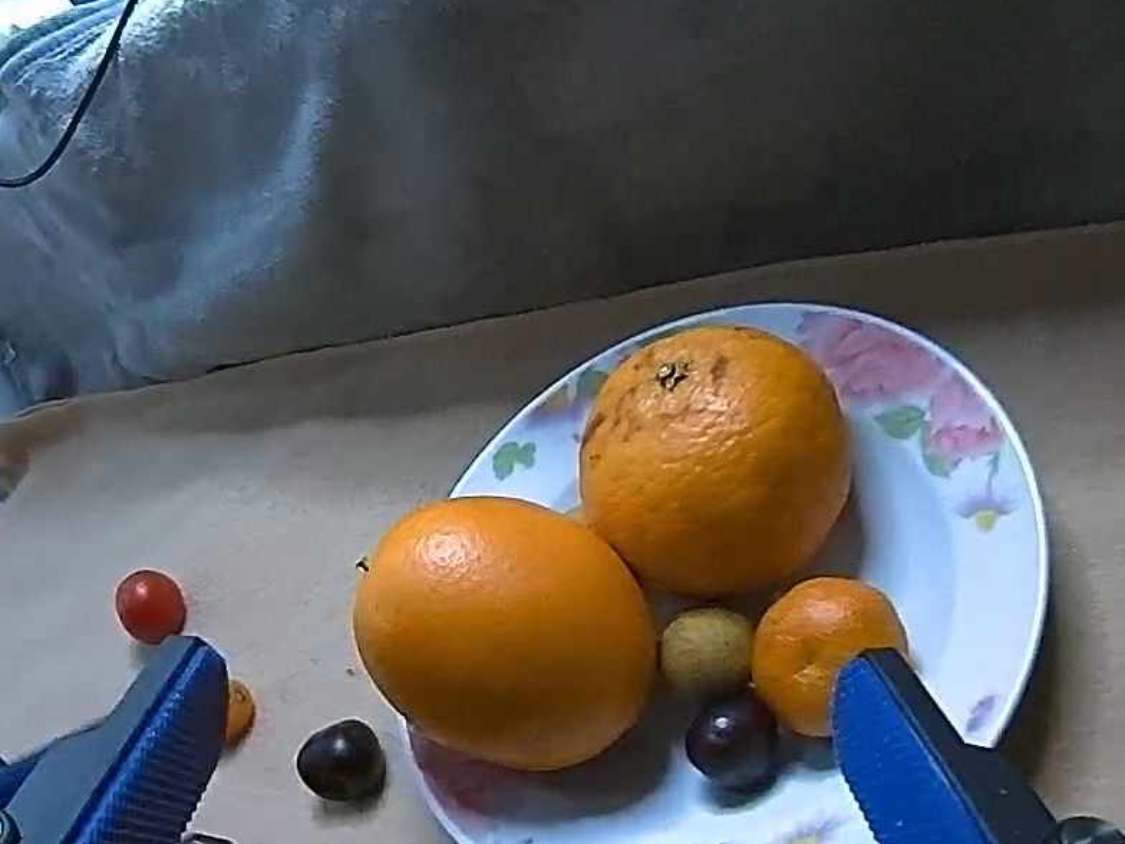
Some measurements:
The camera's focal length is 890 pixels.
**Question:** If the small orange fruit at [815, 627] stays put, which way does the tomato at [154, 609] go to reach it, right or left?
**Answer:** right

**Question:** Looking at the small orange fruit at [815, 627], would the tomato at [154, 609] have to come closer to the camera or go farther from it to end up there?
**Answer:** closer

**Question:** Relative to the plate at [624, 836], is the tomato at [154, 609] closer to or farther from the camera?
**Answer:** farther

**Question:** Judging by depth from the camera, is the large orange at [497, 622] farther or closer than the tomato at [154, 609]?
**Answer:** closer

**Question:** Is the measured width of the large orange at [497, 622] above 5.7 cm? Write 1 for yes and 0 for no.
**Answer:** 1

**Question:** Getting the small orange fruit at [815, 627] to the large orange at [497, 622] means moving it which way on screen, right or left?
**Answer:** left

